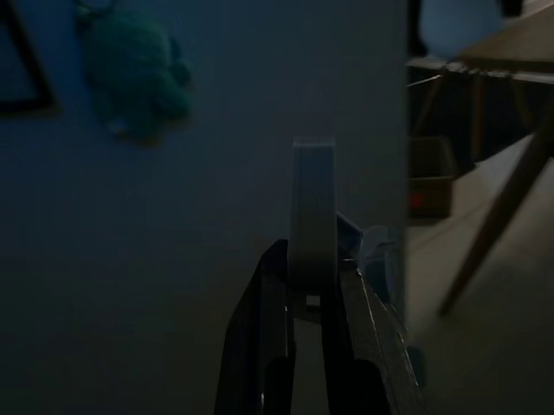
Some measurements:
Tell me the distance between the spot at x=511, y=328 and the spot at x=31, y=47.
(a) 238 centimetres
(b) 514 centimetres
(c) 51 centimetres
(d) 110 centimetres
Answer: d
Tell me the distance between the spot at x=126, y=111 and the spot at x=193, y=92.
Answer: 7 centimetres
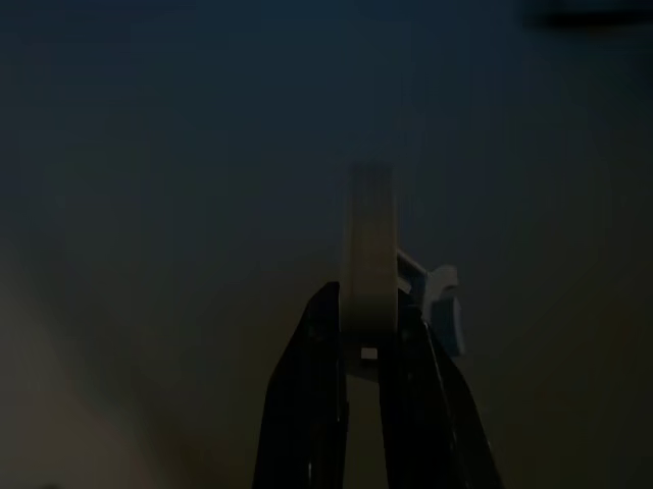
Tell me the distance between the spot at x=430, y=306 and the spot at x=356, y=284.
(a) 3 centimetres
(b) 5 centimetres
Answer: b
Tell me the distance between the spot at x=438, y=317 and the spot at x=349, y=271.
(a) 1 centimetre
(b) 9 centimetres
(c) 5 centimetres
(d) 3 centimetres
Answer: c
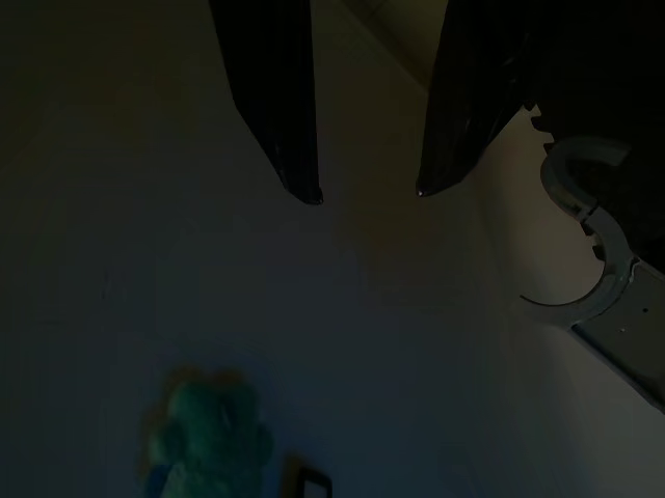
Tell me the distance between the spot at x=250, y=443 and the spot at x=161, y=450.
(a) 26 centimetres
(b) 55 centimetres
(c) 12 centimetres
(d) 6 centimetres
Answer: d
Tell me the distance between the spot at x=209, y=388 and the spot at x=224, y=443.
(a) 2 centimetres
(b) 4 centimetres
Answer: b
